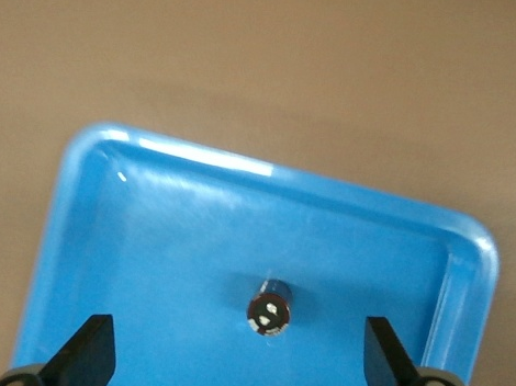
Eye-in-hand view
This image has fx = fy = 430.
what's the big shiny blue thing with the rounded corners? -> A blue tray
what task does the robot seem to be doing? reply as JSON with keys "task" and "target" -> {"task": "picking up or placing a part", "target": "small dark cylinder"}
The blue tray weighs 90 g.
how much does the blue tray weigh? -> The blue tray weighs 90 g.
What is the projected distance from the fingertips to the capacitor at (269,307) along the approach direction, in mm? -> About 115 millimeters, forward only.
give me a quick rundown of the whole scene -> A blue tray with raised, rounded edges sits at an angle on a plain tan surface. A small dark cylindrical part with pale marks on its end is inside it. Two black gripper fingers show at the bottom of the frame.
